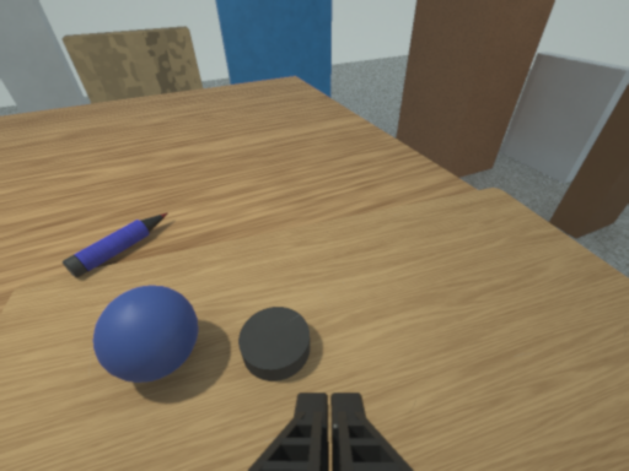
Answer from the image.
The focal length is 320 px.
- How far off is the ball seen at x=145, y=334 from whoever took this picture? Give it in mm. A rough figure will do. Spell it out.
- one hundred seventy millimetres
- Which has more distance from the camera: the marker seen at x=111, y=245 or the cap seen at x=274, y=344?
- the marker
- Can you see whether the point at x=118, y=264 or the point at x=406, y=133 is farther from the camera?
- the point at x=406, y=133
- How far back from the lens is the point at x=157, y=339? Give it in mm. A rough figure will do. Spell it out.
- one hundred seventy-three millimetres
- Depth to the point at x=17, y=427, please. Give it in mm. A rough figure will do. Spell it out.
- one hundred eighty-two millimetres
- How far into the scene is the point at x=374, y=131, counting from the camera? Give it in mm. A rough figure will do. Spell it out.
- five hundred one millimetres
